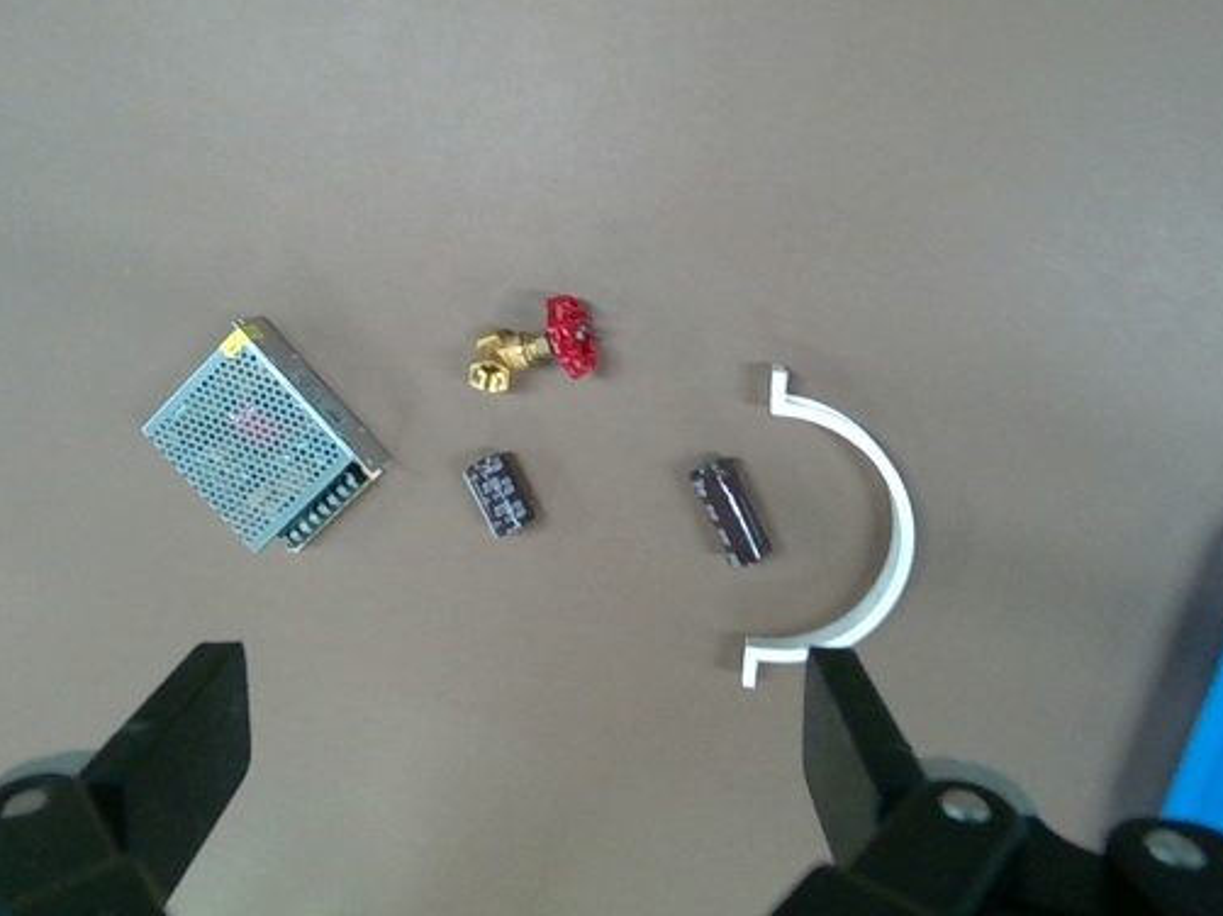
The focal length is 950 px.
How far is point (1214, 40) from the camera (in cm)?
52.0
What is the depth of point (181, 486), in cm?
64.6
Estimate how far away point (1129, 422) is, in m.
0.552
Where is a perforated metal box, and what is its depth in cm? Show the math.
Position in the image: (254, 429)
Edges: (197, 368), (333, 515)
Size in pixels = √((333 - 197)² + (515 - 368)²) = 200 px
Physical size ≈ 12.7 cm
Depth = focal length × physical size / size in pixels = 950 × 12.7 / 200 = 60.3 cm
